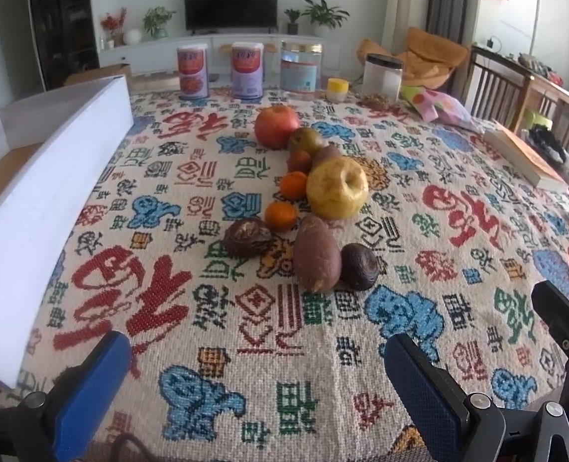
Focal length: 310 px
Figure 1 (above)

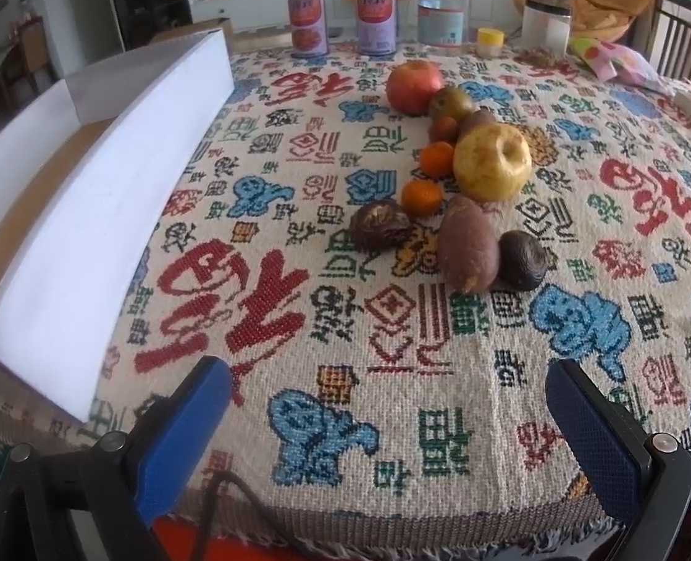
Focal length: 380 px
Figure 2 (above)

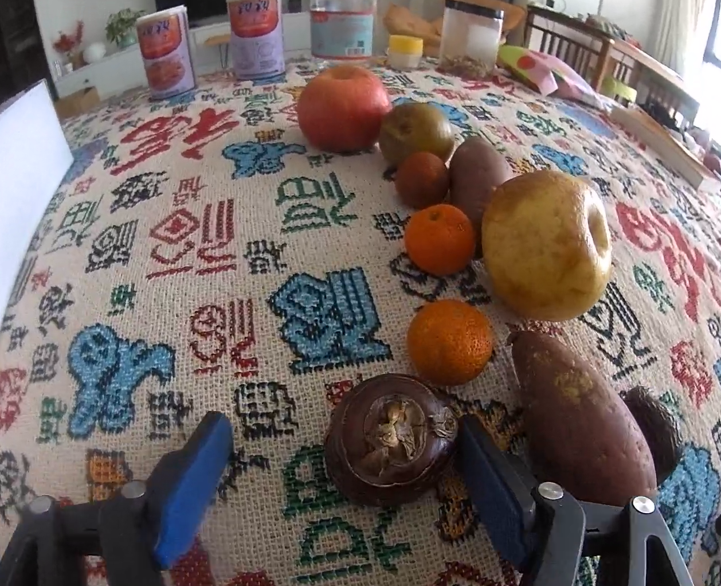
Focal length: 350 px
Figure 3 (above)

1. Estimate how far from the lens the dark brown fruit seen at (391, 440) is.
approximately 91 mm
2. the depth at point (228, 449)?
approximately 102 mm
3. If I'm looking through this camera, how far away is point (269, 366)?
approximately 130 mm
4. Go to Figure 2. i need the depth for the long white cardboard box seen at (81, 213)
approximately 207 mm
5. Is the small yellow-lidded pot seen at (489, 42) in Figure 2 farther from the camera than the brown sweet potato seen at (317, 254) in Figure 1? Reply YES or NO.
YES
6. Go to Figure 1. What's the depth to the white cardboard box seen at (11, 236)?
approximately 173 mm
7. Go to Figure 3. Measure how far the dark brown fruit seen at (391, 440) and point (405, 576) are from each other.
approximately 48 mm
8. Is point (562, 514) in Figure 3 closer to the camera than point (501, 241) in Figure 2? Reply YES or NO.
YES
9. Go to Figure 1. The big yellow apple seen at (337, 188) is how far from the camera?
approximately 283 mm
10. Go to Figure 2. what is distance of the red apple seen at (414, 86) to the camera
approximately 358 mm
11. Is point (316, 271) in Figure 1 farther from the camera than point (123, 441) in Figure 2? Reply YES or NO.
YES
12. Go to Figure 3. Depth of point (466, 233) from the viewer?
approximately 149 mm
